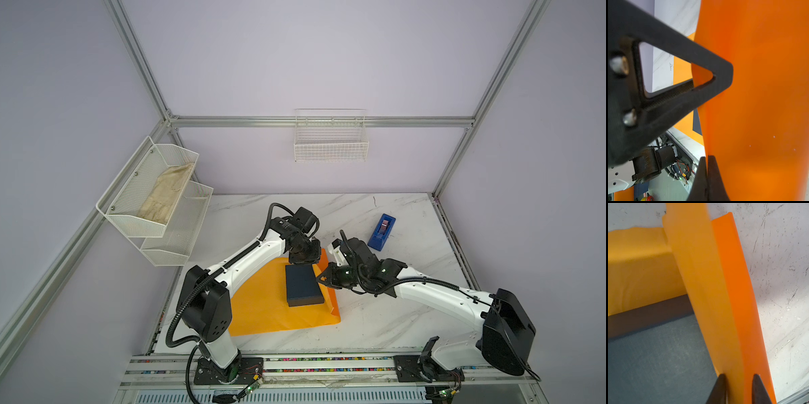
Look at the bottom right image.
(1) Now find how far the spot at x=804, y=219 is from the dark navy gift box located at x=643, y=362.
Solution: 28 cm
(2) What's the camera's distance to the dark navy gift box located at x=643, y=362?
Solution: 14 cm
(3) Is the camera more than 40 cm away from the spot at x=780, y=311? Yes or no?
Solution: no
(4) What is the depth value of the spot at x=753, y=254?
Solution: 21 cm
